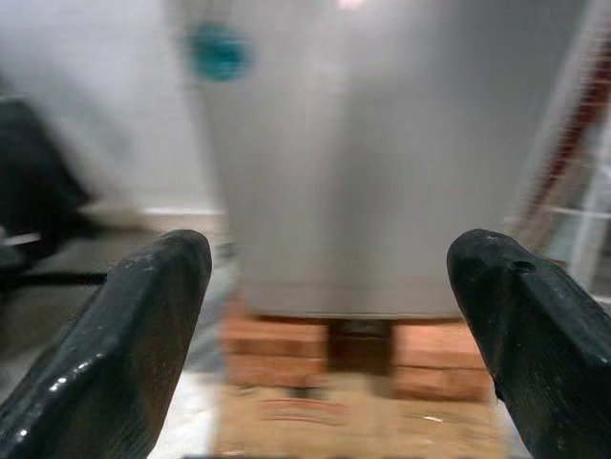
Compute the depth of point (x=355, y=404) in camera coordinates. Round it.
83 cm
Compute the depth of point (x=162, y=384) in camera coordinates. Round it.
7 cm
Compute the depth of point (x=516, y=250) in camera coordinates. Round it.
8 cm
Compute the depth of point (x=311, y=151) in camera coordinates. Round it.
50 cm
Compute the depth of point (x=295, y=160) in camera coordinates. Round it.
51 cm
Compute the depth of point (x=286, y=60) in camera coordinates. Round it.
43 cm
